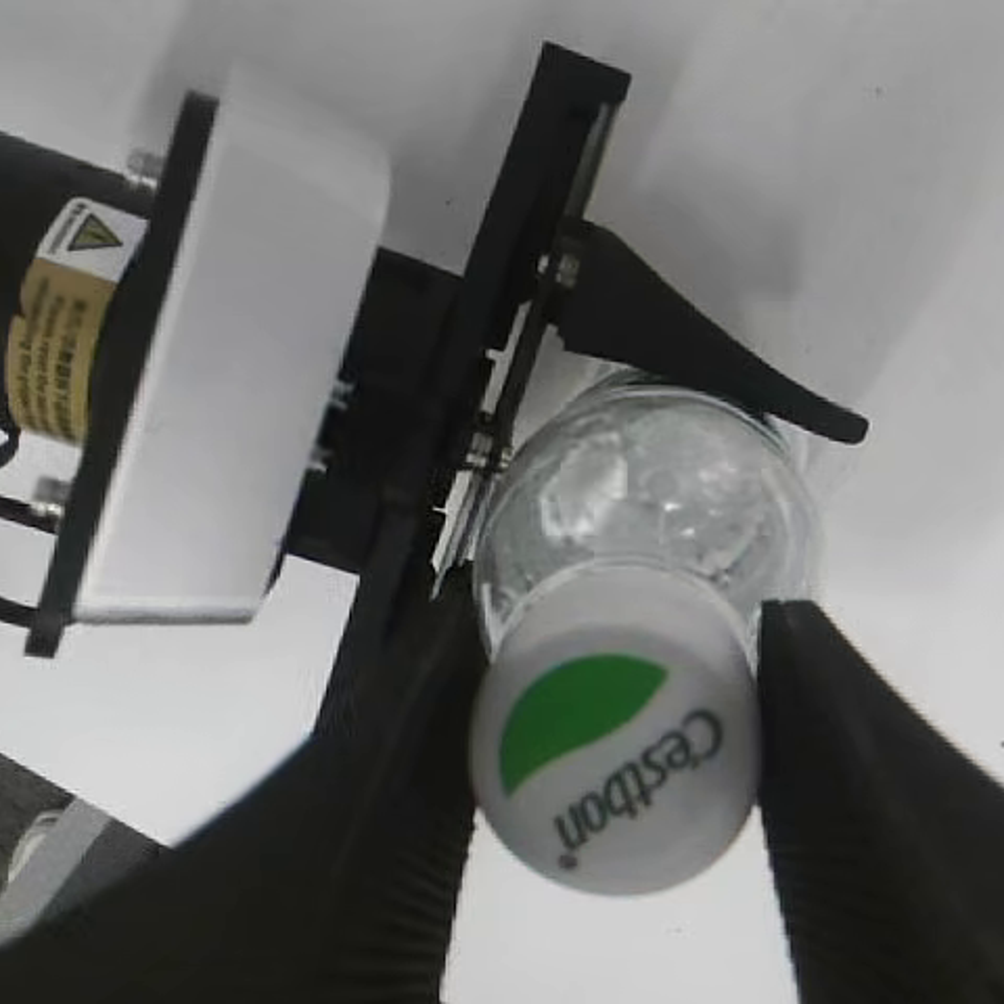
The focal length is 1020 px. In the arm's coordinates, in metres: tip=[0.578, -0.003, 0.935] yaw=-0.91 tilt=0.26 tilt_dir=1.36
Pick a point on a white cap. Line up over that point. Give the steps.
White cap: at (609, 754)
Where the gripper would land: (623, 679)
Error right in the picture ~ 0.001 m
Error up in the picture ~ 0.000 m
Picture right, in the arm's axes = (cos(yaw), sin(yaw)) = (cos(-0.91), sin(-0.91)) = (0.614, -0.790)
Picture up, in the arm's axes = (-sin(yaw), cos(yaw)) = (0.790, 0.614)
Move = error right * picture right + error up * picture up = 0.001 * (0.614, -0.790) + 0.000 * (0.790, 0.614) = (0.001, -0.001) m
Goal = tip + move = (0.578, -0.003) + (0.001, -0.001) = (0.579, -0.004) m
Length of the move = sqrt(0.001**2 + (-0.001)**2) = 0.001 m
Lined up before moving (within 0.02 m)? 0.001 < 0.02, so yes
